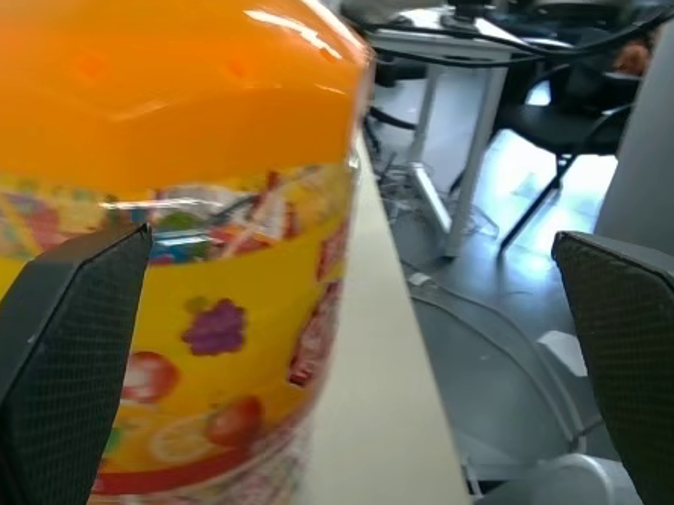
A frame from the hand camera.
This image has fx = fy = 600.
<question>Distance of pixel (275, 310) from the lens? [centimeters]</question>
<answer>Close to 14.0 centimeters.</answer>
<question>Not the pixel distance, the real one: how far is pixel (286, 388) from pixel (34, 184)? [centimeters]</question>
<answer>About 8.3 centimeters.</answer>
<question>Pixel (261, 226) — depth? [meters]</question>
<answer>I'd estimate 0.128 meters.</answer>
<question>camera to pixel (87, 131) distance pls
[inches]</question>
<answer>That's 4.2 inches.</answer>
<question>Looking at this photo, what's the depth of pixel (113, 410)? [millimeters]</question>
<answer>84 millimeters from the camera.</answer>
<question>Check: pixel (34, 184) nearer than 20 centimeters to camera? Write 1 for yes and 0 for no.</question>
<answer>1</answer>
